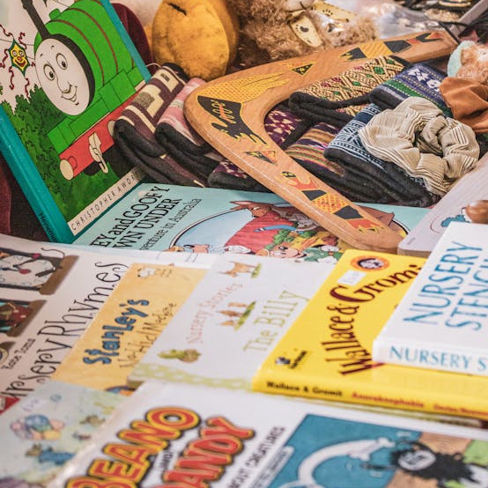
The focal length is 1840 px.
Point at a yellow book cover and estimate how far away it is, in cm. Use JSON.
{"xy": [128, 325], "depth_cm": 125.8}
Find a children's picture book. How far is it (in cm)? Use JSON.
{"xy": [224, 225], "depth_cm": 143.1}
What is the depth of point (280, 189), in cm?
144.1
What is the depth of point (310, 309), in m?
1.241
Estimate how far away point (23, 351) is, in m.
1.243
